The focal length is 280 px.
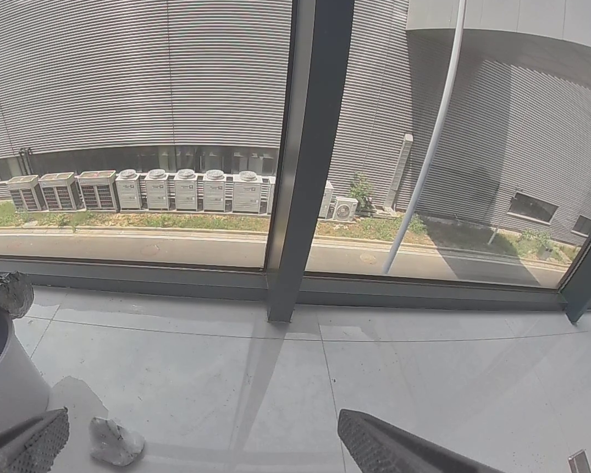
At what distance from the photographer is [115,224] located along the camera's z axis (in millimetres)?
694

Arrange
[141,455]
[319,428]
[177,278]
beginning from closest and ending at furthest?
1. [141,455]
2. [319,428]
3. [177,278]

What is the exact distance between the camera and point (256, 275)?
2.704ft

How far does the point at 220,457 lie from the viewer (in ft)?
1.442

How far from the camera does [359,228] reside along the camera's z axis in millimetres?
795

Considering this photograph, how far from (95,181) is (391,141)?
72.9 centimetres

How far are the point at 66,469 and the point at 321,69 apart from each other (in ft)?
2.713

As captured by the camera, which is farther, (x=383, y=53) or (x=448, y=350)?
(x=448, y=350)

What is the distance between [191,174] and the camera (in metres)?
0.665

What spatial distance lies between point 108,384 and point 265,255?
1.766 ft

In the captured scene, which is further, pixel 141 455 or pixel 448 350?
pixel 448 350

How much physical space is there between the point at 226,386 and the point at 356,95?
0.689 m

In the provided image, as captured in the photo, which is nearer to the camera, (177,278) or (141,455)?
(141,455)

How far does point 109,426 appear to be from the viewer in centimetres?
35.9

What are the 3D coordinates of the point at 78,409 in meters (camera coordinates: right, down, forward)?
(-0.444, 0.369, 0.418)

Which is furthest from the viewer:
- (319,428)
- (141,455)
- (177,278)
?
(177,278)

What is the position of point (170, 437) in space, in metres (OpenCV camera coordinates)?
(-0.226, 0.399, 0.442)

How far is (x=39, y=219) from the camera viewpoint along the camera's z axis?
0.629m

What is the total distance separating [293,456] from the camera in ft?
1.568

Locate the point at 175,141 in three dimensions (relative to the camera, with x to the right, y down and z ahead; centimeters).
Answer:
(-26.5, -22.8, 61.1)

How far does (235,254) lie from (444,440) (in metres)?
0.730

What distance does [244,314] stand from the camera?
0.758m

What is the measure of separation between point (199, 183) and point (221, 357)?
431 millimetres
